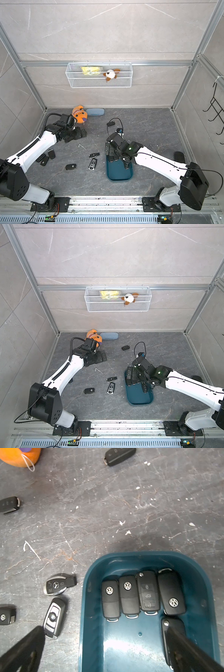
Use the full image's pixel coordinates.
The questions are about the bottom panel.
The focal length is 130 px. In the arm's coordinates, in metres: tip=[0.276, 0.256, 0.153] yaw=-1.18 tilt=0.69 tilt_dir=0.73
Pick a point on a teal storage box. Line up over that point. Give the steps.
Teal storage box: pixel (128, 557)
Spot straight below the gripper: (127, 606)
Error right in the picture ≈ 0.008 m
Error up in the picture ≈ 0.070 m
Picture right, in the arm's axes = (cos(yaw), sin(yaw)) = (cos(-1.18), sin(-1.18)) = (0.381, -0.925)
Picture up, in the arm's axes = (-sin(yaw), cos(yaw)) = (0.925, 0.381)
Move = error right * picture right + error up * picture up = 0.008 * (0.381, -0.925) + 0.070 * (0.925, 0.381) = (0.068, 0.019) m
Target = tip + move = (0.276, 0.256) + (0.068, 0.019) = (0.344, 0.275) m
Length of the move = sqrt(0.068^2 + 0.019^2) = 0.071 m
Lined up already (within 0.02 m)? 0.071 >= 0.02, so no
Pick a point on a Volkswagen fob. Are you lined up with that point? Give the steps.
Volkswagen fob: pixel (2, 616)
Spot straight below the gripper: (127, 606)
Error right in the picture ≈ -0.280 m
Error up in the picture ≈ -0.034 m
Picture right, in the arm's axes = (cos(yaw), sin(yaw)) = (cos(-1.18), sin(-1.18)) = (0.381, -0.925)
Picture up, in the arm's axes = (-sin(yaw), cos(yaw)) = (0.925, 0.381)
Move = error right * picture right + error up * picture up = -0.280 * (0.381, -0.925) + (-0.034) * (0.925, 0.381) = (-0.138, 0.246) m
Target = tip + move = (0.276, 0.256) + (-0.138, 0.246) = (0.138, 0.502) m
Length of the move = sqrt((-0.138)^2 + 0.246^2) = 0.282 m
Lined up (within 0.02 m)? 0.282 >= 0.02, so no
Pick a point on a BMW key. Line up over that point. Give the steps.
BMW key: pixel (53, 618)
Spot straight below the gripper: (127, 606)
Error right in the picture ≈ -0.144 m
Error up in the picture ≈ -0.029 m
Picture right, in the arm's axes = (cos(yaw), sin(yaw)) = (cos(-1.18), sin(-1.18)) = (0.381, -0.925)
Picture up, in the arm's axes = (-sin(yaw), cos(yaw)) = (0.925, 0.381)
Move = error right * picture right + error up * picture up = -0.144 * (0.381, -0.925) + (-0.029) * (0.925, 0.381) = (-0.082, 0.122) m
Target = tip + move = (0.276, 0.256) + (-0.082, 0.122) = (0.194, 0.378) m
Length of the move = sqrt((-0.082)^2 + 0.122^2) = 0.147 m
Lined up already (within 0.02 m)? 0.147 >= 0.02, so no
